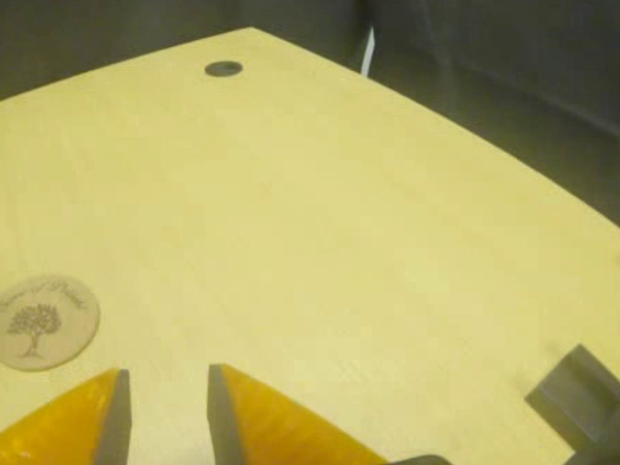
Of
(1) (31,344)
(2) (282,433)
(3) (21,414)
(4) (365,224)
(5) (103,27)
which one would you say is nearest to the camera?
(2) (282,433)

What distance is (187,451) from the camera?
0.227 metres

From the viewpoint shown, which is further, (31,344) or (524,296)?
(524,296)

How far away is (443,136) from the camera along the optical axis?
0.477m

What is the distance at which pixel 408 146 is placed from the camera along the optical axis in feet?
1.517

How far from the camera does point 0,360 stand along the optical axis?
0.805 ft

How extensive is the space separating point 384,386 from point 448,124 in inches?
13.91

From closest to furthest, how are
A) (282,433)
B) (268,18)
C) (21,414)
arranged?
(282,433) < (21,414) < (268,18)

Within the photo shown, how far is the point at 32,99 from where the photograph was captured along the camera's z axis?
552 mm

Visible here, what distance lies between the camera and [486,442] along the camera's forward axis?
0.237m

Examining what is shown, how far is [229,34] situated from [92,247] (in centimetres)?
58.2

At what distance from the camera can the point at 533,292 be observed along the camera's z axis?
1.060 ft

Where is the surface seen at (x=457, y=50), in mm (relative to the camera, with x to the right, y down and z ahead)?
(262, -315, 655)

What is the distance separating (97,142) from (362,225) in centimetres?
31.9

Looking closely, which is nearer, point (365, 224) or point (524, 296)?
point (524, 296)

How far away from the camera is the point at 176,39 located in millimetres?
685

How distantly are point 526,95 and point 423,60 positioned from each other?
8.76 inches

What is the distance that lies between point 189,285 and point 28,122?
1.299ft

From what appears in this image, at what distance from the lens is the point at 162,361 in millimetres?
271

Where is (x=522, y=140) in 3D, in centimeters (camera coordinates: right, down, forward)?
(34.1, -14.2, 63.1)

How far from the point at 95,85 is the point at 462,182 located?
0.531 meters

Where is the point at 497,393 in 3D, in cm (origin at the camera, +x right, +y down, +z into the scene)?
(13.2, 11.9, 26.2)

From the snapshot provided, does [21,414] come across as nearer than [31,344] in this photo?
Yes
